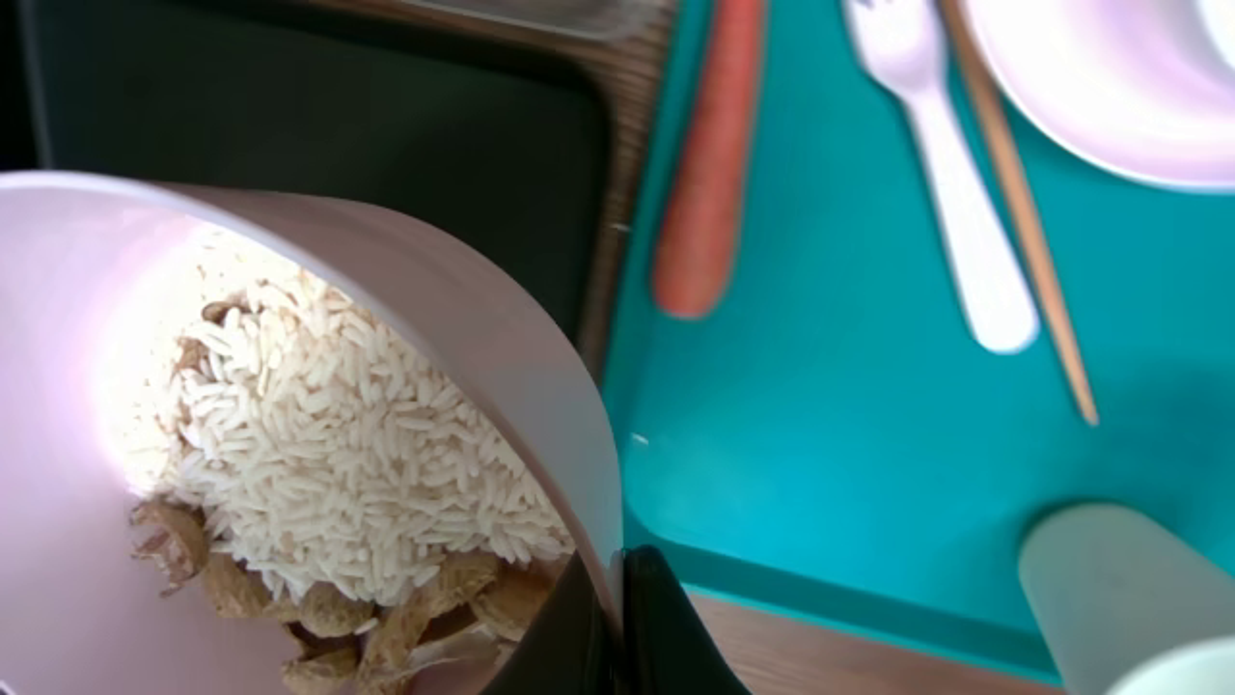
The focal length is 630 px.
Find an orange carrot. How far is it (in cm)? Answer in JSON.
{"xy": [697, 250], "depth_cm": 22.2}
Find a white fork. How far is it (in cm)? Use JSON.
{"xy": [907, 51], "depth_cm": 20.8}
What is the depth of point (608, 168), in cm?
24.3
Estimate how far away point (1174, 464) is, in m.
0.250
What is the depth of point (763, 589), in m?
0.292
